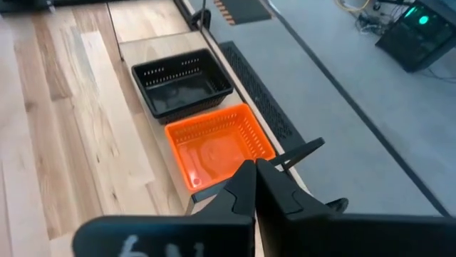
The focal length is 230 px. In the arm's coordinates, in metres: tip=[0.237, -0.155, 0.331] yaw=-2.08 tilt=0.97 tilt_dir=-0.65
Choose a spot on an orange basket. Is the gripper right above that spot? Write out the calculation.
Orange basket: at (217, 138)
Going straight down, the gripper lands at: (197, 251)
Offset right in the picture ≈ 0.017 m
Offset up in the picture ≈ 0.185 m
Picture right, in the arm's axes = (cos(yaw), sin(yaw)) = (cos(-2.08), sin(-2.08)) = (-0.487, -0.873)
Picture up, in the arm's axes = (-sin(yaw), cos(yaw)) = (0.873, -0.487)
Move = offset right × picture right + offset up × picture up = 0.017 × (-0.487, -0.873) + 0.185 × (0.873, -0.487) = (0.153, -0.105) m
Target = tip + move = (0.237, -0.155) + (0.153, -0.105) = (0.390, -0.260) m
Distance to move = √(0.153² + (-0.105)²) = 0.186 m
Lined up (within 0.02 m)? 0.186 ≥ 0.02, so no
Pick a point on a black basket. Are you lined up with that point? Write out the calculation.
Black basket: at (182, 82)
Going straight down, the gripper lands at: (197, 251)
Offset right in the picture ≈ -0.063 m
Offset up in the picture ≈ 0.302 m
Picture right, in the arm's axes = (cos(yaw), sin(yaw)) = (cos(-2.08), sin(-2.08)) = (-0.487, -0.873)
Picture up, in the arm's axes = (-sin(yaw), cos(yaw)) = (0.873, -0.487)
Move = offset right × picture right + offset up × picture up = -0.063 × (-0.487, -0.873) + 0.302 × (0.873, -0.487) = (0.294, -0.092) m
Target = tip + move = (0.237, -0.155) + (0.294, -0.092) = (0.531, -0.247) m
Distance to move = √(0.294² + (-0.092)²) = 0.308 m
Lined up (within 0.02 m)? 0.308 ≥ 0.02, so no
